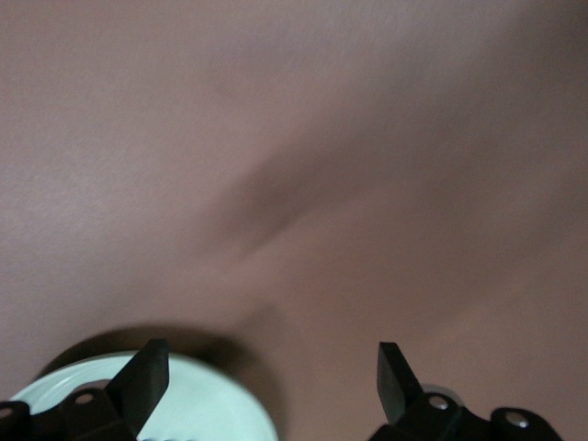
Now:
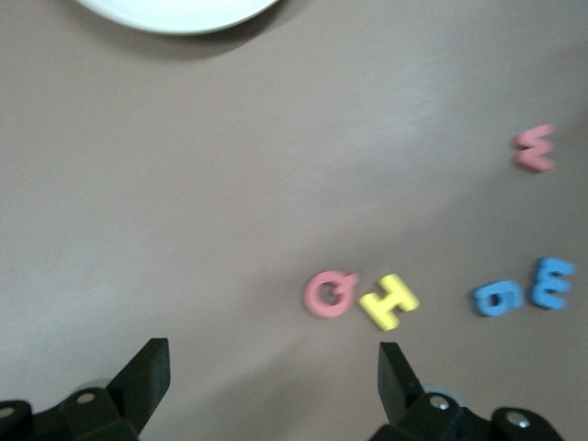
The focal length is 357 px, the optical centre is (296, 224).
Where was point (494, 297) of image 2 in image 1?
out of view
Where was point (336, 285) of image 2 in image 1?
out of view
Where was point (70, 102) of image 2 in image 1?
out of view
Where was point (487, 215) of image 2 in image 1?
out of view
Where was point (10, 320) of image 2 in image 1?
[346, 35]
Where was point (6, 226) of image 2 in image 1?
out of view
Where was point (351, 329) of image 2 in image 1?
out of view
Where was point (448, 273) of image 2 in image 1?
out of view
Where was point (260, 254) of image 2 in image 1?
out of view
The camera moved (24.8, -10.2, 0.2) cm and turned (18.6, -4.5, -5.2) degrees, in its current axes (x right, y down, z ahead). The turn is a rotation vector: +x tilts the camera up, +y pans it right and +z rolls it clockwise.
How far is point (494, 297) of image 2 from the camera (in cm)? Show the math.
In image 1: out of view, so can't triangulate
Estimated depth ≈ 27.0 cm
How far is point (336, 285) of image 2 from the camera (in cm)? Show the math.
In image 1: out of view, so can't triangulate
Estimated depth ≈ 25.6 cm
